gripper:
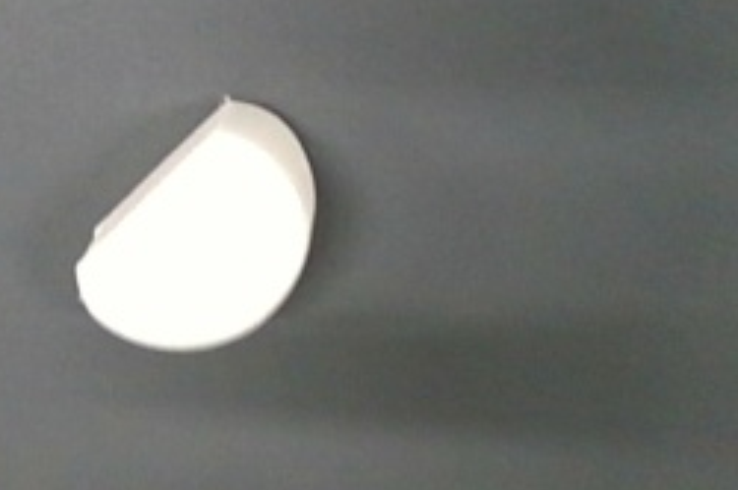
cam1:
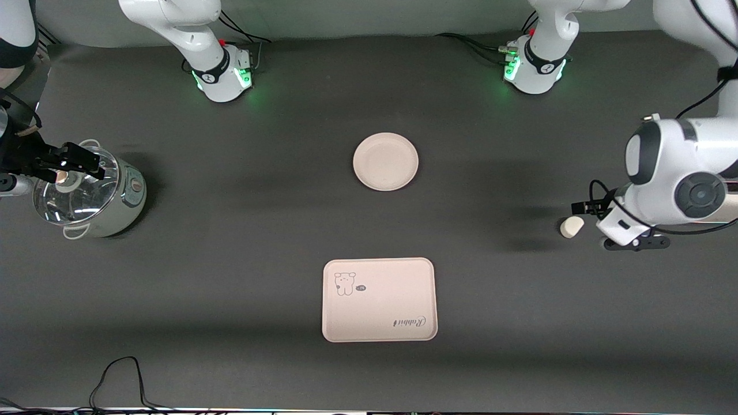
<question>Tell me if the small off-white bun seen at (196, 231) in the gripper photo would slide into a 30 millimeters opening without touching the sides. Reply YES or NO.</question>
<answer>NO</answer>
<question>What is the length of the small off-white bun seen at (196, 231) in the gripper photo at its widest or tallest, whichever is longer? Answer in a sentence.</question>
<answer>It comes to about 63 millimeters.</answer>
